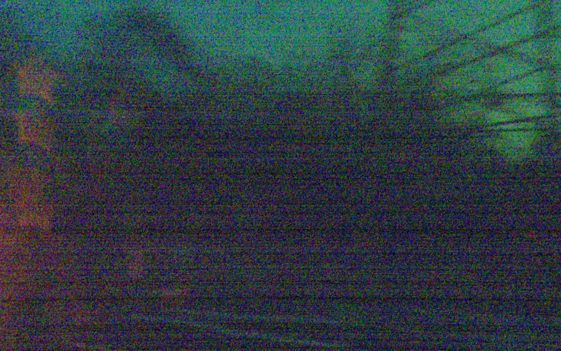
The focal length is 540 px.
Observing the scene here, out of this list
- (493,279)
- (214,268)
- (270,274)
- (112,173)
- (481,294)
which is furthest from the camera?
(112,173)

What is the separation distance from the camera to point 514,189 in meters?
26.5

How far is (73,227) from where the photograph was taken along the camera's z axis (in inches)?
1019

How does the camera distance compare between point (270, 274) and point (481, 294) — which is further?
point (270, 274)

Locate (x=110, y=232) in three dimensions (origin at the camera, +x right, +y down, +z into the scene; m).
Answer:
(-7.15, 2.35, 22.63)

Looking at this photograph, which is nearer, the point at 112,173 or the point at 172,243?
the point at 172,243

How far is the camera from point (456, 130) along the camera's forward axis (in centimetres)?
2302

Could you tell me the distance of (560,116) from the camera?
64.7ft

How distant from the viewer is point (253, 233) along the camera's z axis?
18844 mm

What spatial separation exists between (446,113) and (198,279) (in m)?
15.2

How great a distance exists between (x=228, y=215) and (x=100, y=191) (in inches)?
278

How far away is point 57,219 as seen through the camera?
2873cm

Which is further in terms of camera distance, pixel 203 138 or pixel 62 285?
pixel 203 138

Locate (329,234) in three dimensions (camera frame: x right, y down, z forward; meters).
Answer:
(1.70, 1.99, 18.49)

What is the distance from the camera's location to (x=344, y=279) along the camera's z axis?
13.6 metres

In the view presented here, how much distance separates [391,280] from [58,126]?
23.3 meters

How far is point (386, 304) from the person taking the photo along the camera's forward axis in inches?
401

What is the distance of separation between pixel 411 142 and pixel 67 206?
52.6 feet

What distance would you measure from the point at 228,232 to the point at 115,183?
8.17m

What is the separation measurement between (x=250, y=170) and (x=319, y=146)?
8.89 feet

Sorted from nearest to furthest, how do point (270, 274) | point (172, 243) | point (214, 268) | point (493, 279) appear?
1. point (493, 279)
2. point (270, 274)
3. point (214, 268)
4. point (172, 243)

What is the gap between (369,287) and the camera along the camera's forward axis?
12783 mm

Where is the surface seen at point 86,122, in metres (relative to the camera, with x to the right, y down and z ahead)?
(-8.32, -2.18, 23.49)
